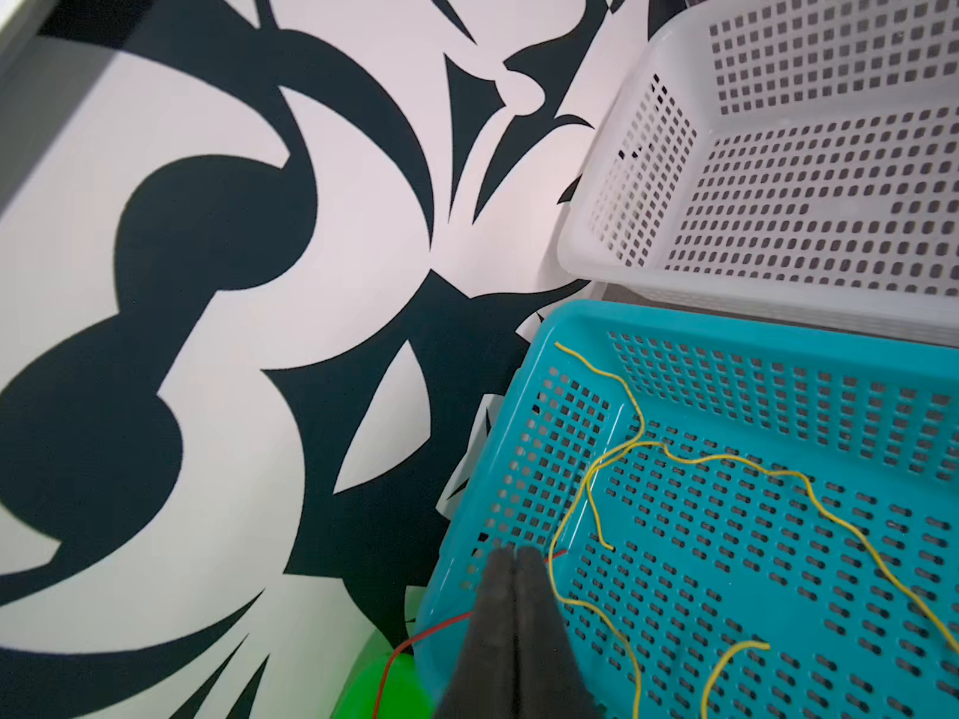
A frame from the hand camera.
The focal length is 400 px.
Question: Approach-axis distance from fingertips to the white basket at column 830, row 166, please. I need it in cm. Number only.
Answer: 29.1

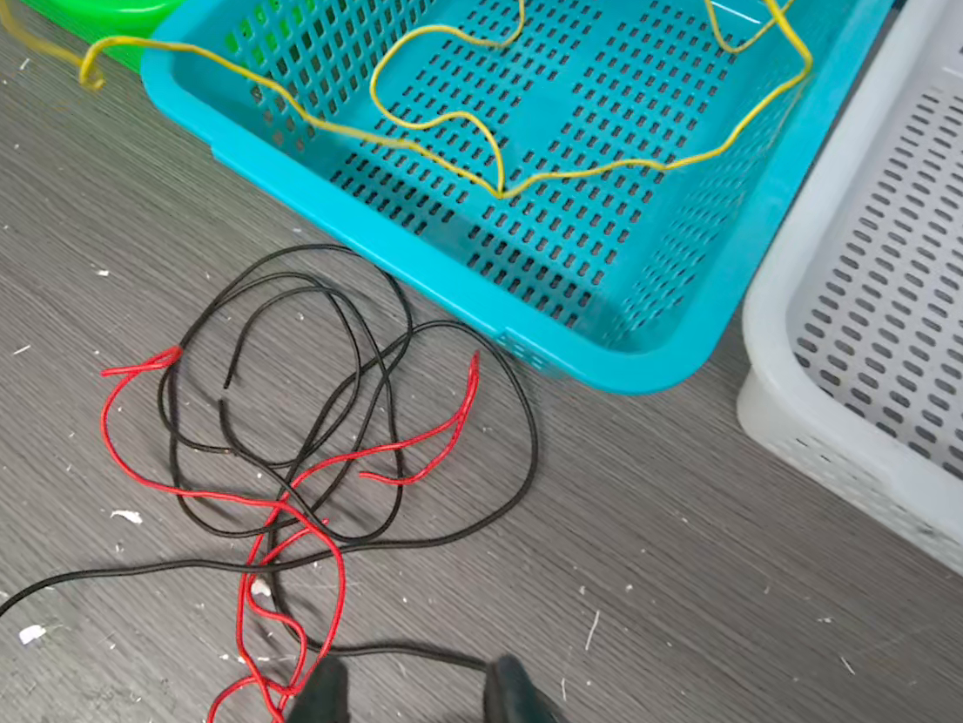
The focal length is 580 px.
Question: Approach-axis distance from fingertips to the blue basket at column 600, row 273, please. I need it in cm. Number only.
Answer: 24.1

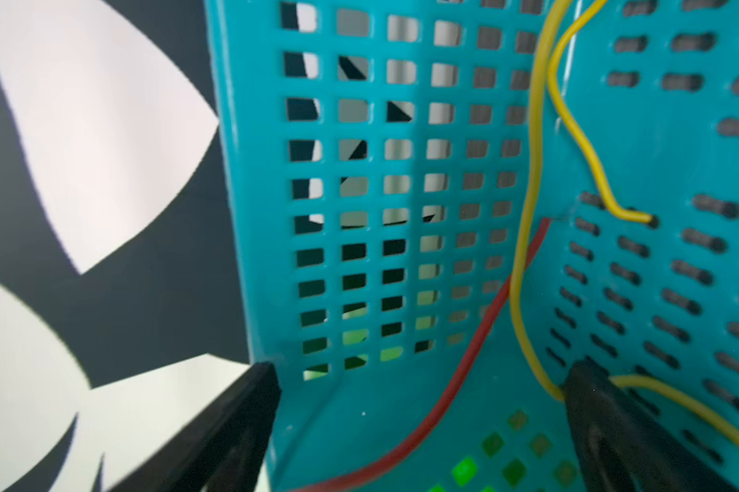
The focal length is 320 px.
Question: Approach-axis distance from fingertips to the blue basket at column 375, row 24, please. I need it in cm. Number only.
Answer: 3.0

